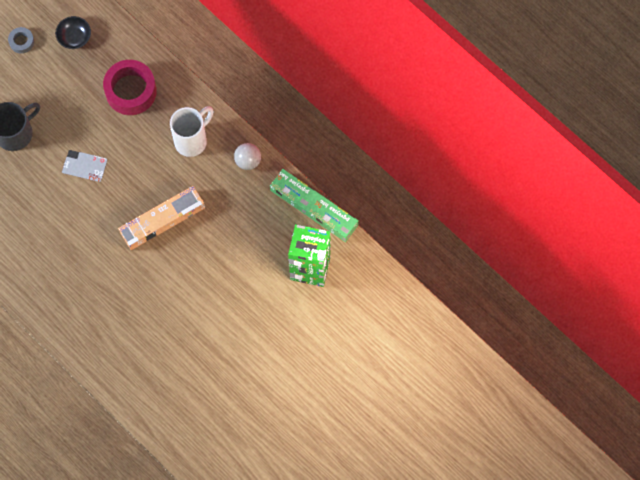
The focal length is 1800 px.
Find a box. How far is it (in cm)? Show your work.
Location: (314, 205)
Endpoints: (275, 178), (352, 231)
Size in pixels = √((352 − 275)² + (231 − 178)²) = 93 px
Actual size ≈ 20.0 cm
Depth = focal length × actual size ÷ size in pixels = 1800 × 20.0 ÷ 93 = 387.1 cm
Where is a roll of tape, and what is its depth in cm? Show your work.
Location: (124, 71)
Endpoints: (121, 61), (138, 113)
Size in pixels = √((138 − 121)² + (113 − 61)²) = 55 px
Actual size ≈ 11.7 cm
Depth = focal length × actual size ÷ size in pixels = 1800 × 11.7 ÷ 55 = 382.9 cm
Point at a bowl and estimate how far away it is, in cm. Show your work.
Location: (73, 32)
Endpoints: (55, 32), (90, 32)
Size in pixels = 90 − 55 = 35 px
Actual size ≈ 7.6 cm
Depth = focal length × actual size ÷ size in pixels = 1800 × 7.6 ÷ 35 = 390.9 cm
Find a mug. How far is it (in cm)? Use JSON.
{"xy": [190, 130], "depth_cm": 387.4}
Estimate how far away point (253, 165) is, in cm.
381.4
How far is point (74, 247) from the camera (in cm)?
380.3
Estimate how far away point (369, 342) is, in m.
3.740
